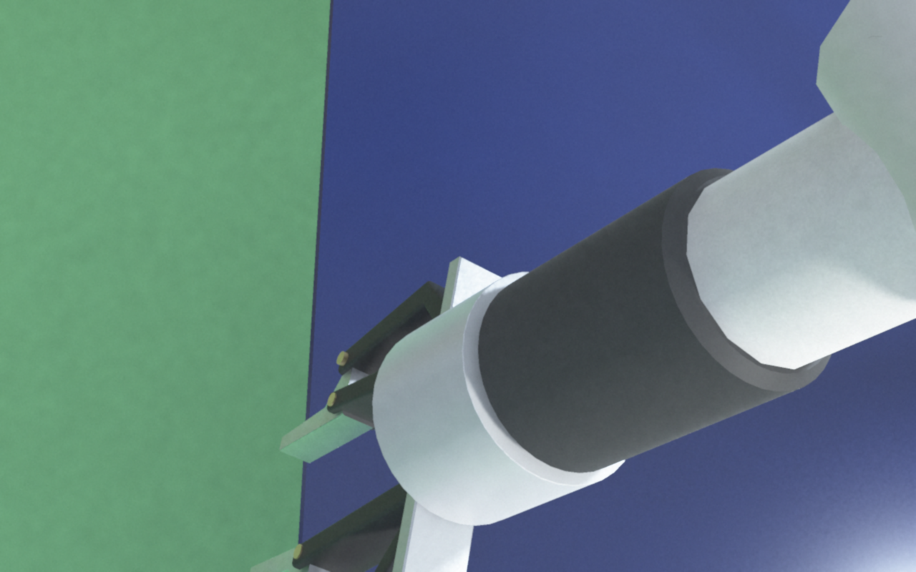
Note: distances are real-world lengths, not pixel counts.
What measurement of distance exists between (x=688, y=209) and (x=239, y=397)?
1095mm

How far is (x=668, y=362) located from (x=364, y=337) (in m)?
0.170

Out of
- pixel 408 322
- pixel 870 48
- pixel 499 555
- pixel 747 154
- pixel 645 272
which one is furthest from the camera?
pixel 747 154

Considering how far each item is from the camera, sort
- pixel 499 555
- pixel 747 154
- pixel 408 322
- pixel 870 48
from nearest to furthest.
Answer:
pixel 870 48
pixel 408 322
pixel 499 555
pixel 747 154

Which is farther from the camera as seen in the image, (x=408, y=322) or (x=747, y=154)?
(x=747, y=154)

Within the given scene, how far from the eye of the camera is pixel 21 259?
4.692 feet

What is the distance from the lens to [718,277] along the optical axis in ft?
0.968

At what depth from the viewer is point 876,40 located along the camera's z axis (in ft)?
0.836

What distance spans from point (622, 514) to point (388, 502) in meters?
0.280

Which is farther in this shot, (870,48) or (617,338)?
(617,338)

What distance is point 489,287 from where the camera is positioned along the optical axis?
366 millimetres

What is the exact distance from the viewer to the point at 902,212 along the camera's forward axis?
26.1 centimetres

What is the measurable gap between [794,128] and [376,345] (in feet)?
1.282

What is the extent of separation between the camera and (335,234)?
726 millimetres

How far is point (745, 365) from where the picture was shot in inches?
11.85

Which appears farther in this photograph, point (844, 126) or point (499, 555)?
point (499, 555)

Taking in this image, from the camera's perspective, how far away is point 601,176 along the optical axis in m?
0.750

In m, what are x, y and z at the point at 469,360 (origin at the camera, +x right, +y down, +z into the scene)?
(0.003, 0.018, 0.354)

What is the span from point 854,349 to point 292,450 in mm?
332

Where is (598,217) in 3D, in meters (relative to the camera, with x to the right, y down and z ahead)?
(0.071, -0.035, 0.737)

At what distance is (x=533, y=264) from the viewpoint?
2.367ft

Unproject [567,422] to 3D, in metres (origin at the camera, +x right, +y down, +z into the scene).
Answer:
(0.025, 0.032, 0.335)

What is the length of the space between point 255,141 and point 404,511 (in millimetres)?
1164
